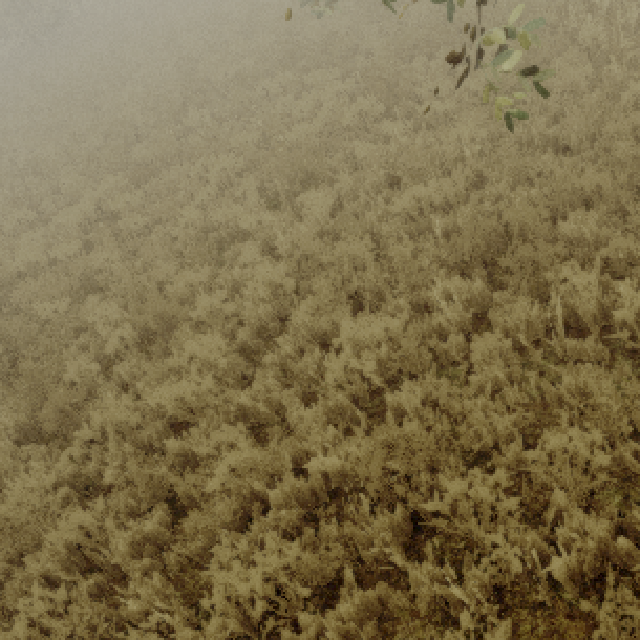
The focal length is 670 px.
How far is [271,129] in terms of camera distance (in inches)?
441

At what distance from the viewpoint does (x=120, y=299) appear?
853 centimetres

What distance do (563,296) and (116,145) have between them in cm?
1046

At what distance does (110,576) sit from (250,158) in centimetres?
698

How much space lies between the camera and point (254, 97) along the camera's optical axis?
1290cm

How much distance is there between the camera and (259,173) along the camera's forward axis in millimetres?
10213

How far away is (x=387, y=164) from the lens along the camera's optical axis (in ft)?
28.9

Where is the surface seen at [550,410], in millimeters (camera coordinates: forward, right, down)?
(5020, 1744, 691)

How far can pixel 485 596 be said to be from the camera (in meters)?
4.04

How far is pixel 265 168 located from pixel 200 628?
6.49 meters

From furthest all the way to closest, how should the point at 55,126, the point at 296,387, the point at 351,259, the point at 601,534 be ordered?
the point at 55,126 → the point at 351,259 → the point at 296,387 → the point at 601,534

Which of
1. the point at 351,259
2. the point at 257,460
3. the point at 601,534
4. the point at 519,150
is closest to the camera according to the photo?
the point at 601,534

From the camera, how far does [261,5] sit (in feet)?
63.6

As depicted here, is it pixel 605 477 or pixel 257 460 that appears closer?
pixel 605 477

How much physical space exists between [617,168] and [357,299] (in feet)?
9.51

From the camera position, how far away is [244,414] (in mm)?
6128

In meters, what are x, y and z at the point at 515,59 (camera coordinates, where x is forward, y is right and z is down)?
(5.28, 1.51, -1.99)

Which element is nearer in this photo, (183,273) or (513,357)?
(513,357)

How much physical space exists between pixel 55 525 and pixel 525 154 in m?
6.06

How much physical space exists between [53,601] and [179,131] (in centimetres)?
1032

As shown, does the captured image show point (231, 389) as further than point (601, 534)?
Yes

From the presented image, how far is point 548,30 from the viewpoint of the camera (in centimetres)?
993
